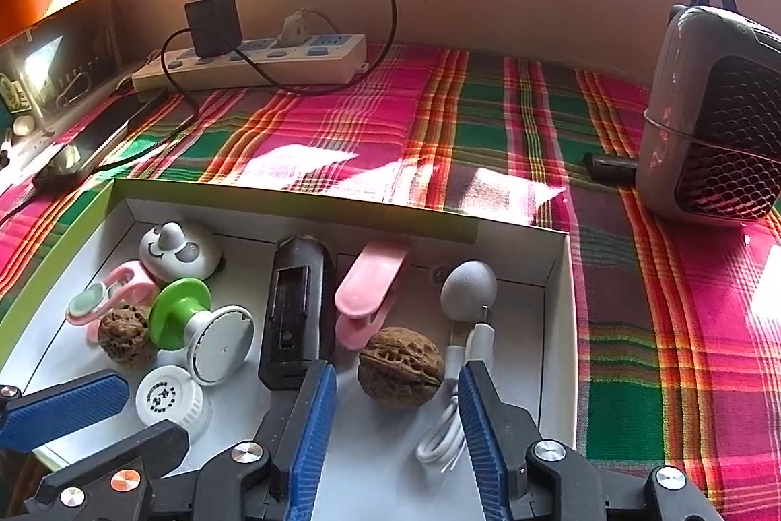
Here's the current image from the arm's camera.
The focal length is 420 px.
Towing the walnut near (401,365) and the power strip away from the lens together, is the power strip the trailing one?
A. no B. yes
A
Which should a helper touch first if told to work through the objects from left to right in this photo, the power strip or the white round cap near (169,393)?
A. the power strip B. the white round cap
B
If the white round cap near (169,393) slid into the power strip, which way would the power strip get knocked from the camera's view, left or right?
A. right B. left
A
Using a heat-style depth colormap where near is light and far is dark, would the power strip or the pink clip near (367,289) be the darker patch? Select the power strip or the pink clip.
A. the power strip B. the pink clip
A
